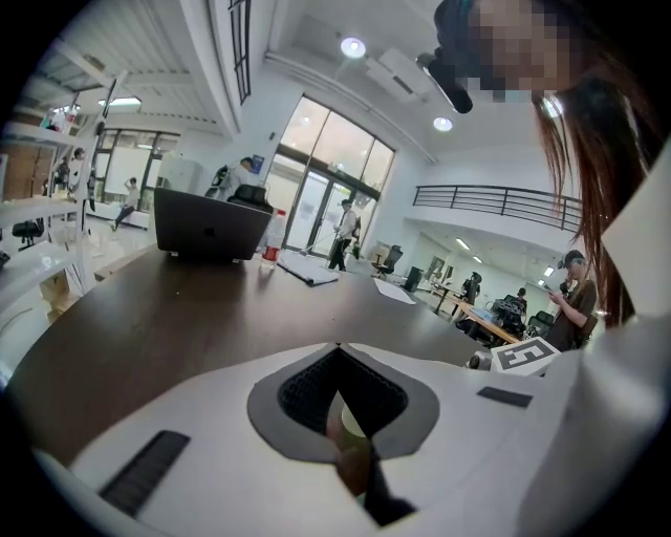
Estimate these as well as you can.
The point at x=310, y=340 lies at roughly 30 cm from the camera.
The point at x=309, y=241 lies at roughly 441 cm from the camera.
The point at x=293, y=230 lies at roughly 414 cm from the camera.
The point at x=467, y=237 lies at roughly 403 cm from the camera.
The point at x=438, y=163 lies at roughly 432 cm from the camera.
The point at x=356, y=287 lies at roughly 74 cm from the camera.
